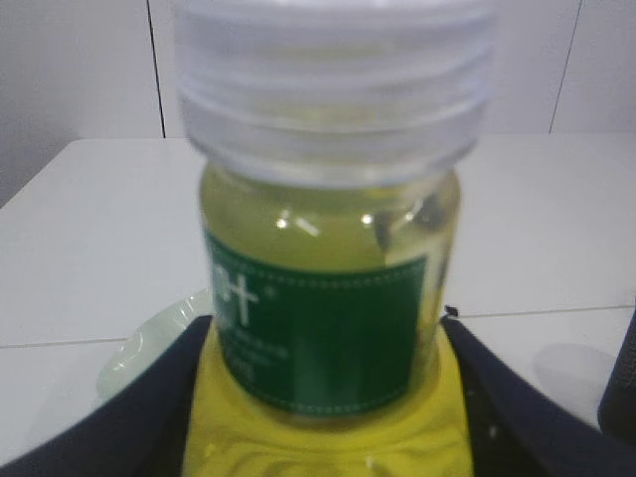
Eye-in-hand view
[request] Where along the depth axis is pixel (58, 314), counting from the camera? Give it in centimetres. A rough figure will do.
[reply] 46 centimetres
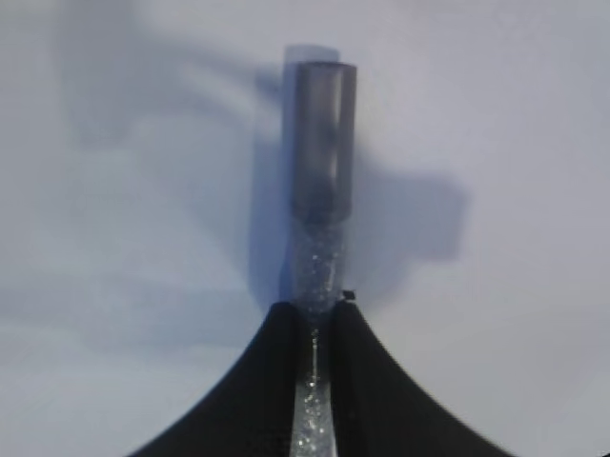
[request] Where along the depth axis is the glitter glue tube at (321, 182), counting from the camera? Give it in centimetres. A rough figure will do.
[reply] 11 centimetres
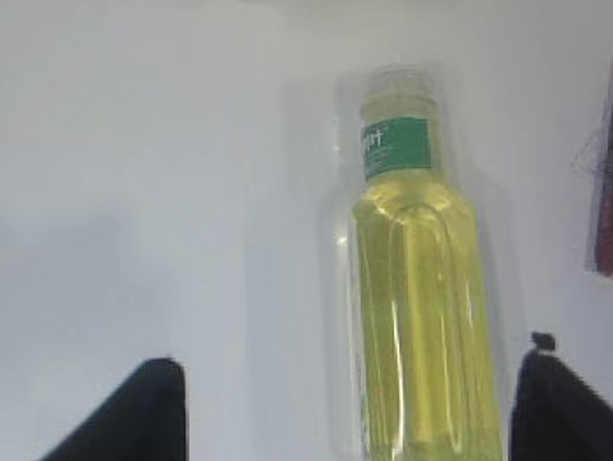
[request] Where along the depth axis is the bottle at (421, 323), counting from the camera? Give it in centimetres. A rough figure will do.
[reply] 41 centimetres
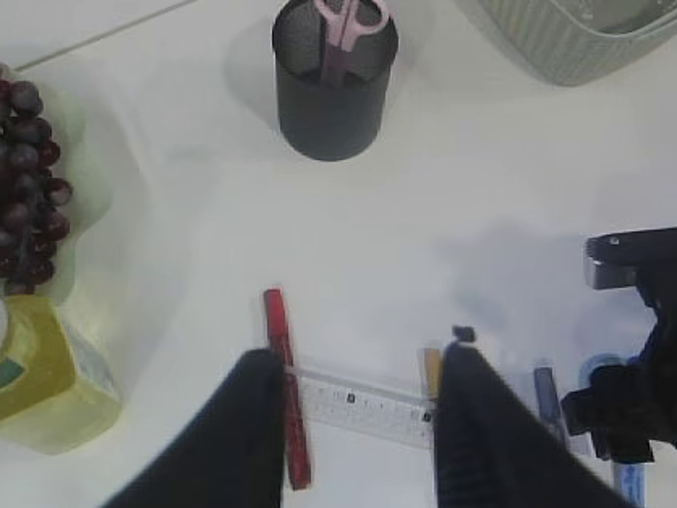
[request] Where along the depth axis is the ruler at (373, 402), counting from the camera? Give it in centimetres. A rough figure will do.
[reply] 53 centimetres
